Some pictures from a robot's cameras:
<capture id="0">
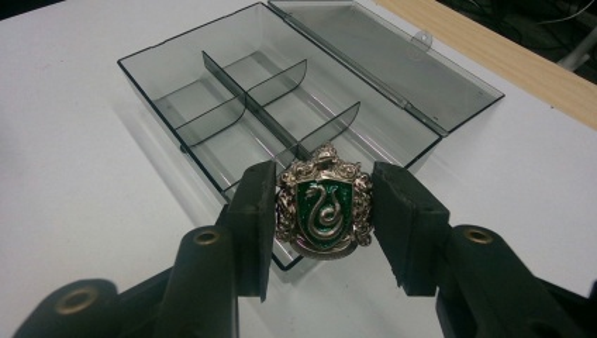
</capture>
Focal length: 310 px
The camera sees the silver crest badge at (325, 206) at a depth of 3 inches.
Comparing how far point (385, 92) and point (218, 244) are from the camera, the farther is point (385, 92).
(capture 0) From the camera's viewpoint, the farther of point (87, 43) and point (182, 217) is point (87, 43).
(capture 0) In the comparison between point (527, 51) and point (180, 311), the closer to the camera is point (180, 311).
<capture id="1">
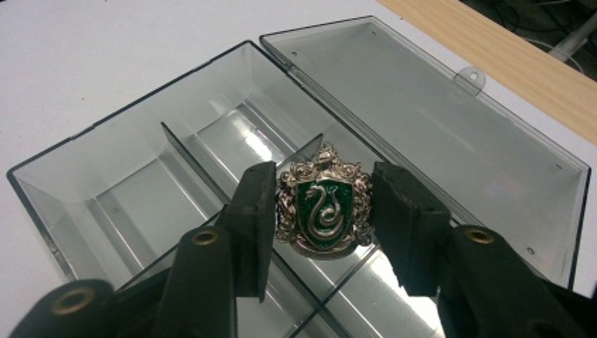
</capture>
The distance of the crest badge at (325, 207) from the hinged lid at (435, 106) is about 6 inches.
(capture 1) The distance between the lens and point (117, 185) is 6 inches.
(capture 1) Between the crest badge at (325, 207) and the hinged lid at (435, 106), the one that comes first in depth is the crest badge.
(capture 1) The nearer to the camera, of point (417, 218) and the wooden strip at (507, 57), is point (417, 218).
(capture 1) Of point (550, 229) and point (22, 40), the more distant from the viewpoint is point (22, 40).
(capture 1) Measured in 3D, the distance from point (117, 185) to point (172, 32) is 5 inches.
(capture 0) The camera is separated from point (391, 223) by 3 inches.
